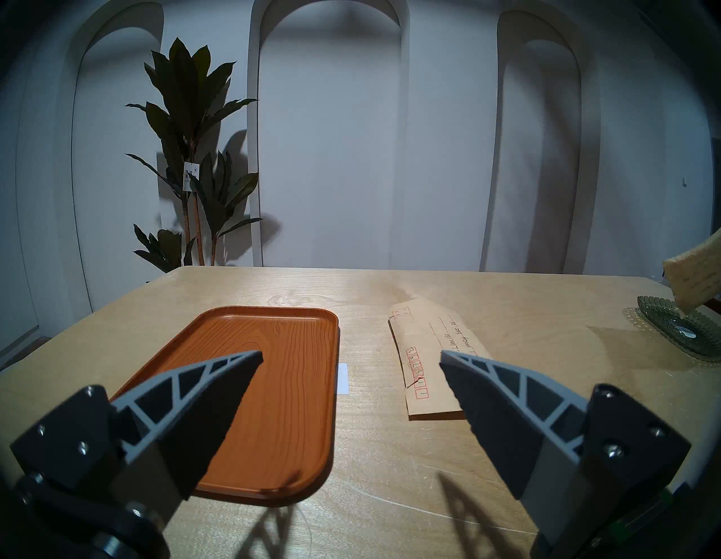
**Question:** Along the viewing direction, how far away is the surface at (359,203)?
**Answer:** about 1.577 m

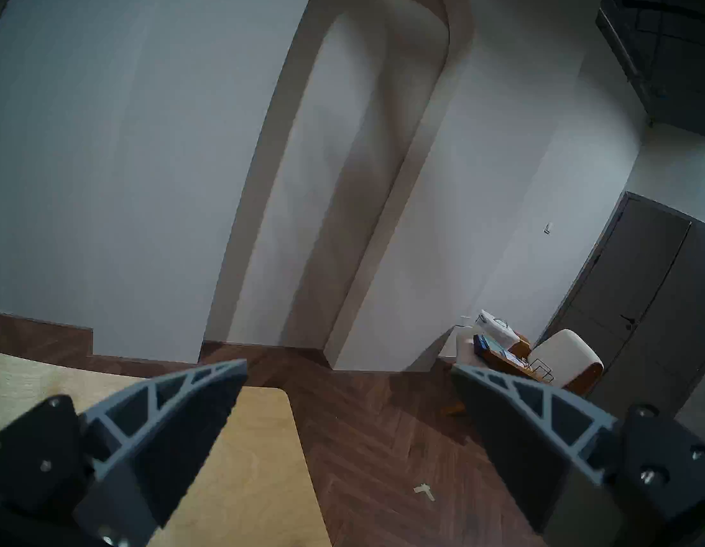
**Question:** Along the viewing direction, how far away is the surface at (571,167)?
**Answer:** about 2.255 m

